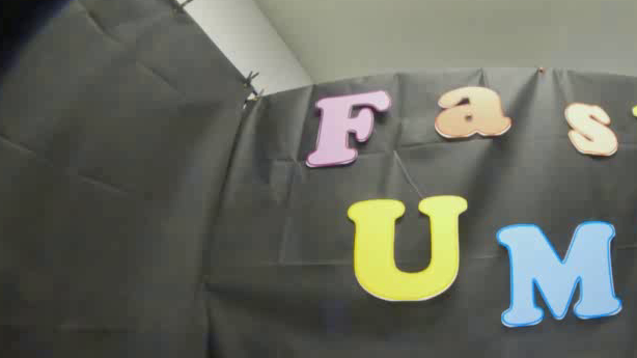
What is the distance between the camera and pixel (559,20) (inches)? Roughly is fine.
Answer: 68 in.
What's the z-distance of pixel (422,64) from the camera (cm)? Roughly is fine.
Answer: 260 cm.
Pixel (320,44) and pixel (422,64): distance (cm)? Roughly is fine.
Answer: 89 cm.
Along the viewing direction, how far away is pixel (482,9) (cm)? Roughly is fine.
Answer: 198 cm.
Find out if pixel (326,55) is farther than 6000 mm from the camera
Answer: No.
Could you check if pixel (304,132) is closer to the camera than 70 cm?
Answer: No.
